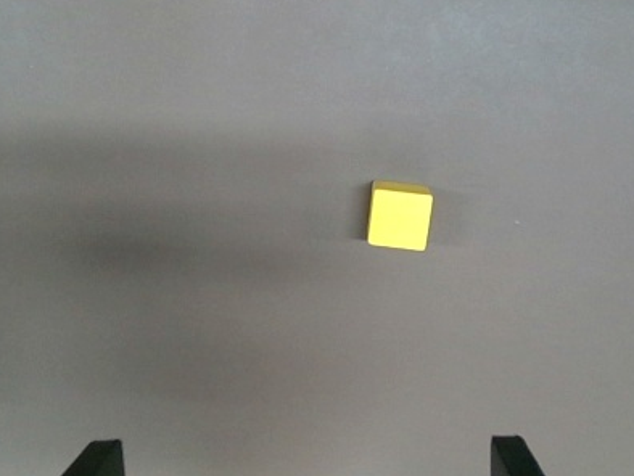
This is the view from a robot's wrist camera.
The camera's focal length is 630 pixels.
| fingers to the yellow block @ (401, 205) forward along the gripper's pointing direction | 36.3 centimetres |
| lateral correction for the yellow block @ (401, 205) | right |
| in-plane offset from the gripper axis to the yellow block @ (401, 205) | right 5.7 centimetres, up 3.3 centimetres |
